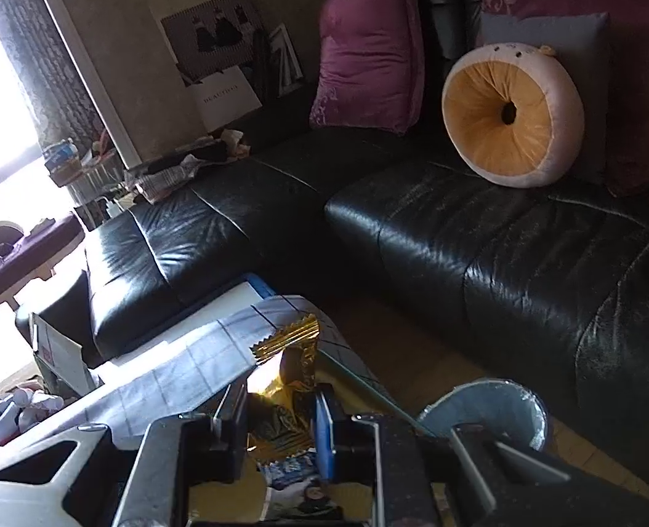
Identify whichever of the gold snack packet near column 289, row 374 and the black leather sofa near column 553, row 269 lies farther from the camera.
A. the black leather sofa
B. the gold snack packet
A

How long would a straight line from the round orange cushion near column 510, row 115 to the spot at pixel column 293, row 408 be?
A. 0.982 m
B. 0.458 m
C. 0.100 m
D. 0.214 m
A

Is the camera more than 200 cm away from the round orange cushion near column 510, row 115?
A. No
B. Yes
A

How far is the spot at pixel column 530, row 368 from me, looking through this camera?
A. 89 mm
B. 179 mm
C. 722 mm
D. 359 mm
C

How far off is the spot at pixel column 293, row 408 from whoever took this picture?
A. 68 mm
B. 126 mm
B

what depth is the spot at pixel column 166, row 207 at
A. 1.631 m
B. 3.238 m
A

